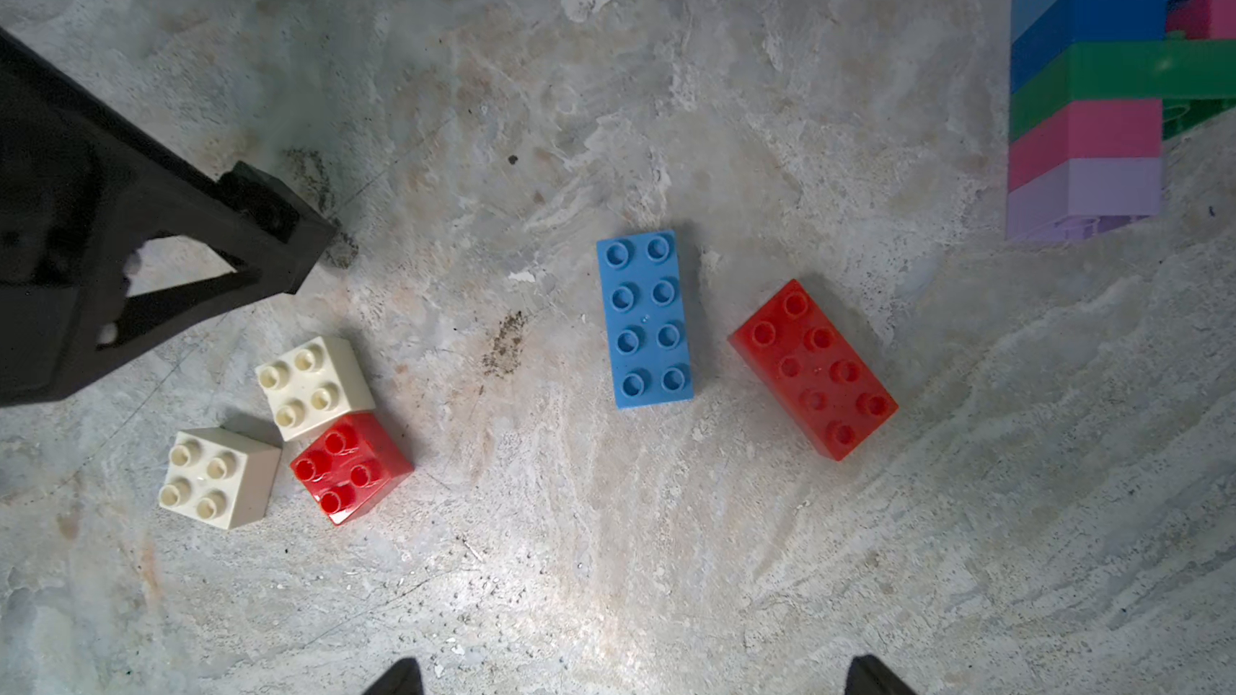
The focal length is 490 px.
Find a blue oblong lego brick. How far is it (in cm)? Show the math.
Location: (639, 262)
Endpoints: (606, 324), (684, 315)
Span in the image = sqrt((684 - 606)^2 + (324 - 315)^2) = 79 px
True span ≈ 3.1 cm
Distance from the camera = focal length * true span / span in the image = 490 * 3.1 / 79 = 19.2 cm
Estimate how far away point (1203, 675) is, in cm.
20.4
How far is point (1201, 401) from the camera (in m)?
0.203
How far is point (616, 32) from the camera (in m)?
0.210
